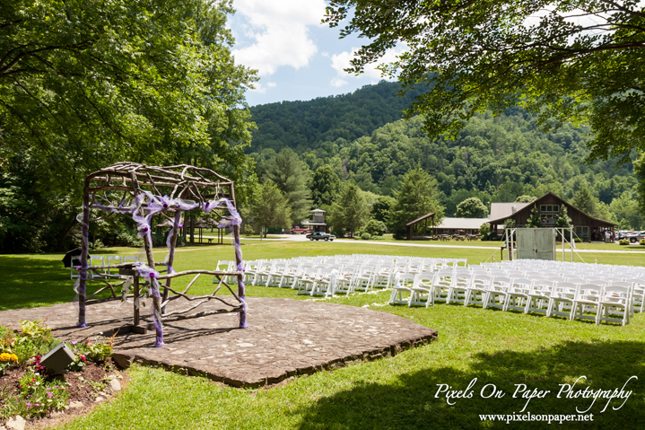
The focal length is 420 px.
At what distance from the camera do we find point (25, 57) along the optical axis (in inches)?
472

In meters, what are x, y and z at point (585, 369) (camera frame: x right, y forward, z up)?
(3.55, 5.61, -2.09)

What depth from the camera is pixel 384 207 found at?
255 ft

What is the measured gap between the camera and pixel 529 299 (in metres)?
9.70

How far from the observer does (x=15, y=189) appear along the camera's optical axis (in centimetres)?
2478

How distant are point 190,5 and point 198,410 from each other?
15.2m

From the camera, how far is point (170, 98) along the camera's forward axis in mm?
12883

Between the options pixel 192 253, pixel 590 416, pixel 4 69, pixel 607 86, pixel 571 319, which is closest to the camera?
pixel 590 416

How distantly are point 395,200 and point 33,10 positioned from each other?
67.0 meters

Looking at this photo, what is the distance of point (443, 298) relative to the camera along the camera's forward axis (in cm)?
1191

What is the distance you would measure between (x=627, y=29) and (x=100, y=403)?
310 inches

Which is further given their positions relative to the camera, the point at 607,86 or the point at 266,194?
the point at 266,194

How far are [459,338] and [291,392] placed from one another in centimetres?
377

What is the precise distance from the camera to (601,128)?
22.3 feet

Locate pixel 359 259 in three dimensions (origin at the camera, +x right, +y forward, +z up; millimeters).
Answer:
(1513, 17078, -1846)

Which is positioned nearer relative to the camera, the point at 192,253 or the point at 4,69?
the point at 4,69

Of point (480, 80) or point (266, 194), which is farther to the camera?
point (266, 194)

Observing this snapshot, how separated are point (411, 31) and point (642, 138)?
13.4ft

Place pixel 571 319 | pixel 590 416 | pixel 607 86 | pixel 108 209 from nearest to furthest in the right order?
1. pixel 590 416
2. pixel 607 86
3. pixel 108 209
4. pixel 571 319

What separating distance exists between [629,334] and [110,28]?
13.7m

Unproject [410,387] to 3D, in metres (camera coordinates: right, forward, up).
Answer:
(1.05, 4.96, -2.06)

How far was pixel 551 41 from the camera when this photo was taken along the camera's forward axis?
5.38m

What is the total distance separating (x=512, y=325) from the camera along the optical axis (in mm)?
8438
